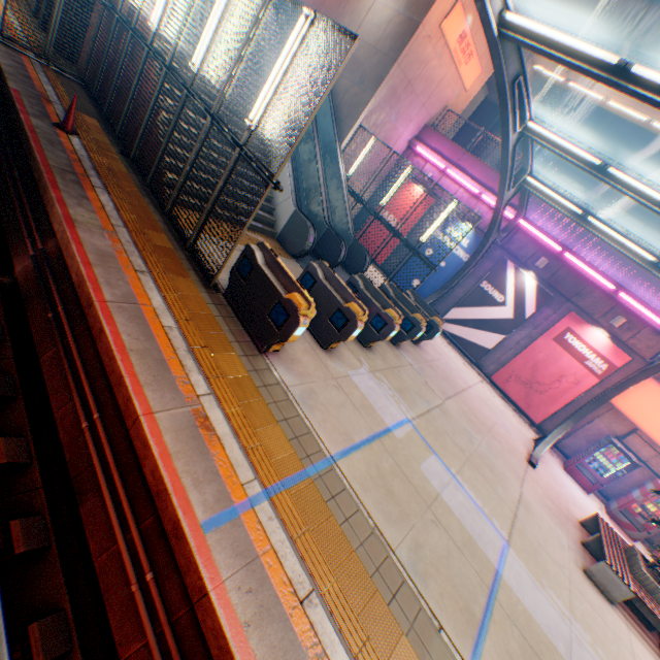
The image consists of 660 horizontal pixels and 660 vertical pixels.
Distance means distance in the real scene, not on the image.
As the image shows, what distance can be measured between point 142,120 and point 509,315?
15.4m

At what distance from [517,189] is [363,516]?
39.1ft

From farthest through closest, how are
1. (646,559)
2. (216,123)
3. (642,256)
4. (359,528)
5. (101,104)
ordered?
(101,104), (642,256), (646,559), (216,123), (359,528)

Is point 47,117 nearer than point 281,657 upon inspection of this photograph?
No

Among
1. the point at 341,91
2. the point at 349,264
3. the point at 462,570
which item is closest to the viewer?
the point at 462,570

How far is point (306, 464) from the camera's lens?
497 centimetres

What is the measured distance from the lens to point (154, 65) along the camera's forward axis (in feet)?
27.0

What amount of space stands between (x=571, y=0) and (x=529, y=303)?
13.0m

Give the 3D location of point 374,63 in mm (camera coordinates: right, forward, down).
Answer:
(1967, 14469, -11688)

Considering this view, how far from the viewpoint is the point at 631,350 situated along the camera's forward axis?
41.5ft

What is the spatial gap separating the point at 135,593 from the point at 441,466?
19.6ft

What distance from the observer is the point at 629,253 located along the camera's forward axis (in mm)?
9734

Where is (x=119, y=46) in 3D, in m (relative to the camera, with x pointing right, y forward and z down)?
(-6.41, 10.03, -8.60)

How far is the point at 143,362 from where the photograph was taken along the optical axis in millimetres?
4512

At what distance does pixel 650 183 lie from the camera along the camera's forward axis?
93.0 feet

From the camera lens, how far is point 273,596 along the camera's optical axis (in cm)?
341

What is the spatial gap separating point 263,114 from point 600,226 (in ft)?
33.3

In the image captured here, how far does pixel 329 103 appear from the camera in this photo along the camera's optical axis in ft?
50.0

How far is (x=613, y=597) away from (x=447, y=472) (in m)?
4.88

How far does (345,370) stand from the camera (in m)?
7.82

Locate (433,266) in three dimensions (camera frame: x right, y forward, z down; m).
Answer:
(4.08, 12.98, -2.50)

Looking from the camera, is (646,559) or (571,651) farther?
(646,559)

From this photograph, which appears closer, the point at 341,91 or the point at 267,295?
the point at 267,295
